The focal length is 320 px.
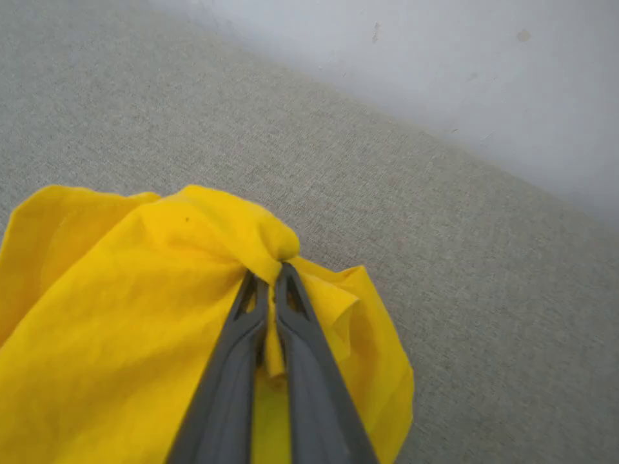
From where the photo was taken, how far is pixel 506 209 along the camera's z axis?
244mm

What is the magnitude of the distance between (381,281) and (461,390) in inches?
2.65

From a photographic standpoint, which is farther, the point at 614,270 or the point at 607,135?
the point at 607,135

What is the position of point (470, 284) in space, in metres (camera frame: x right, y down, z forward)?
(0.096, 0.032, 0.203)

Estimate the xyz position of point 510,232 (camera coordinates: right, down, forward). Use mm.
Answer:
(136, 1, 231)

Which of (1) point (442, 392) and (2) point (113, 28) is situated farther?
(2) point (113, 28)

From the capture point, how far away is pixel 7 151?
196 mm

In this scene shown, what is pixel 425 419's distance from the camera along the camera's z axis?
0.16 m

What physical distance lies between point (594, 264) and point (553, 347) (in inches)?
3.13

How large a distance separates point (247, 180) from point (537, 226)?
206mm

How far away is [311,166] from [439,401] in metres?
0.16

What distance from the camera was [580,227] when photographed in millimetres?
250

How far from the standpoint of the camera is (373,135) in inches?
10.35

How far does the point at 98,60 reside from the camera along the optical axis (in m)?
0.26

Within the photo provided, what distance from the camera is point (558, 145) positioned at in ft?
1.07

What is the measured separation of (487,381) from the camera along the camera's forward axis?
6.94 inches

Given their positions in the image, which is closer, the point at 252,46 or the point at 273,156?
the point at 273,156

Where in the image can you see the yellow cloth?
[133, 309]
